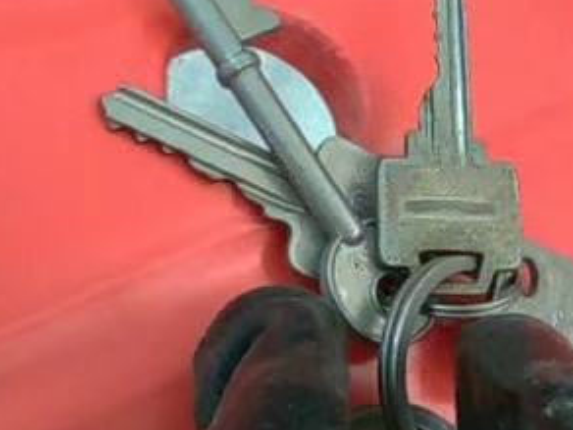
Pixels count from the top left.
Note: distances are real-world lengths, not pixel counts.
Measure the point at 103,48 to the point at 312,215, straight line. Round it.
0.04m
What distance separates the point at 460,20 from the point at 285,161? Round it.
0.04m
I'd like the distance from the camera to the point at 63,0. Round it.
0.12m
